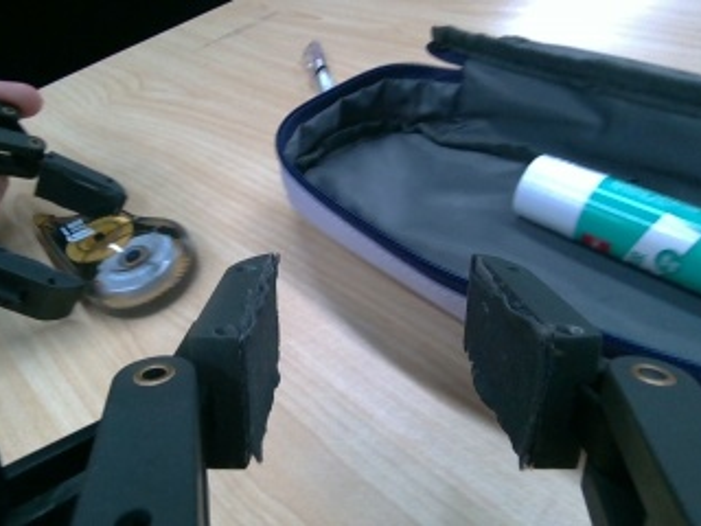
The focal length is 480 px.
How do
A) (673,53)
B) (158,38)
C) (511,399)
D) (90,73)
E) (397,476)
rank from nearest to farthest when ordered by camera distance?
1. (511,399)
2. (397,476)
3. (673,53)
4. (90,73)
5. (158,38)

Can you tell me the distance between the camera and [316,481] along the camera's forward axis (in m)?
0.14

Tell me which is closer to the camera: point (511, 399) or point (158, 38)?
point (511, 399)

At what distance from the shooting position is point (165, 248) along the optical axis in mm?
203

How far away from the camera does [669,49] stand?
0.30m

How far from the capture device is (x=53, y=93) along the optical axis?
0.37 metres

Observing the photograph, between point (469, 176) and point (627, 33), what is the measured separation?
19.7cm

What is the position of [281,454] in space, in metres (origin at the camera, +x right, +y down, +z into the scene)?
(-0.022, 0.060, 0.149)

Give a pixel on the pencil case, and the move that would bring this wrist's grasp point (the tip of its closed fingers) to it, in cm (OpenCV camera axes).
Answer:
(452,183), offset (4.1, -4.2, 10.3)

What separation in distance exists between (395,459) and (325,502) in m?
0.02

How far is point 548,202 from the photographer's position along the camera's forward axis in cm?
18.1

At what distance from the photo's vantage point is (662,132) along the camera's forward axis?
183 mm

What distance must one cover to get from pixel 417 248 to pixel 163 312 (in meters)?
0.11

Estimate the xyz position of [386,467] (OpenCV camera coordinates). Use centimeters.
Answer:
(1.1, 6.1, 14.2)

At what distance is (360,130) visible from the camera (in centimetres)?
24.1

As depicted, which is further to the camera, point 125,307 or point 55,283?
point 125,307

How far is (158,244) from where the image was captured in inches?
8.06

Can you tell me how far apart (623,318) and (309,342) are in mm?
106
